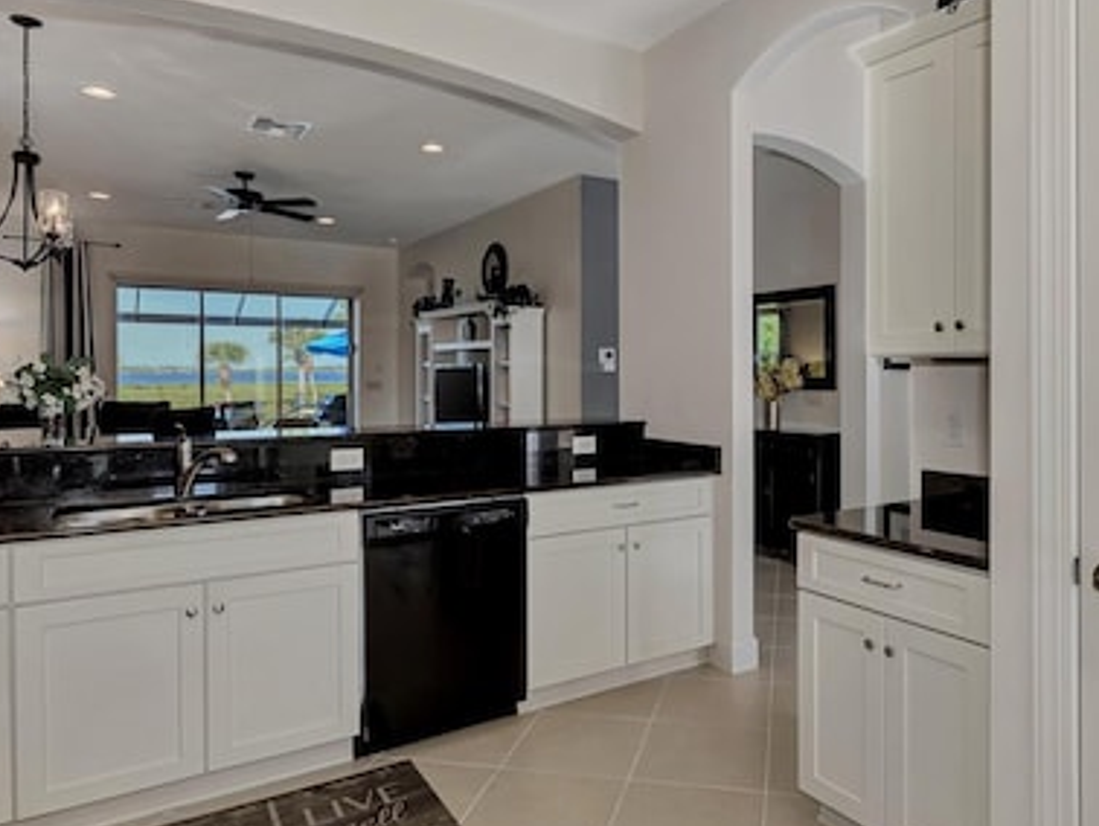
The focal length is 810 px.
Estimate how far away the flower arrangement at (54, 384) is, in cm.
303.7
